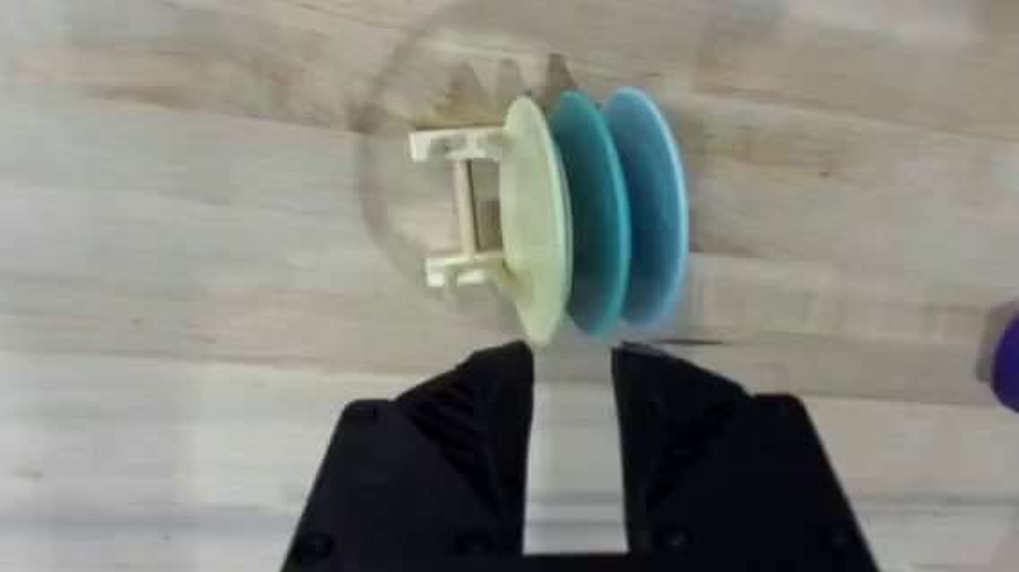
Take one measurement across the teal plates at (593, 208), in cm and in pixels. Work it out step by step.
Actual size: about 10.3 cm
Opposite edges: (581, 94), (606, 331)
Size in the image = sqrt((606 - 581)^2 + (331 - 94)^2) = 238 px
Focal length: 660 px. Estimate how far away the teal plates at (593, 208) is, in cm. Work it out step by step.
Depth = focal length * actual size / size in the image = 660 * 10.3 / 238 = 28.6 cm
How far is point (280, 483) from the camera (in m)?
0.399
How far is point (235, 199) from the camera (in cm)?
34.4
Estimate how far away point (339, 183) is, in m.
0.351
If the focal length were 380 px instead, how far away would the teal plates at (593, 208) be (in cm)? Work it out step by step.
Depth = focal length * actual size / size in the image = 380 * 10.3 / 238 = 16.4 cm
